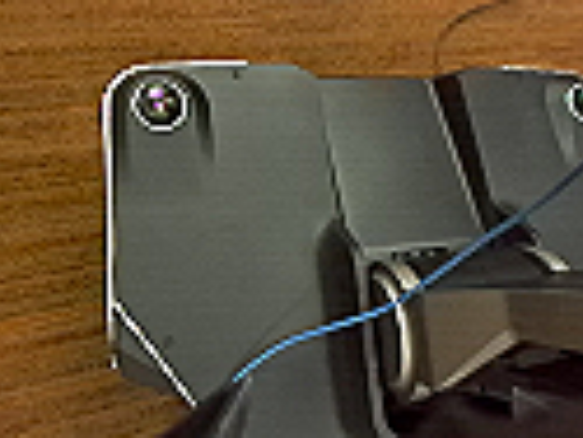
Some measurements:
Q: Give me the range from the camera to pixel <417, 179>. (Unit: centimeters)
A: 51 centimeters
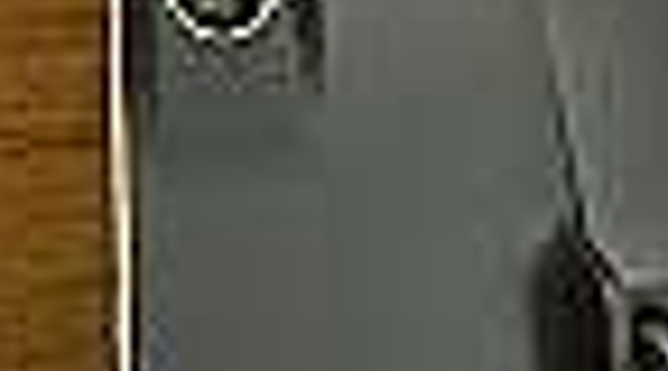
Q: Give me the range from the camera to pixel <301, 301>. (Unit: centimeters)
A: 41 centimeters
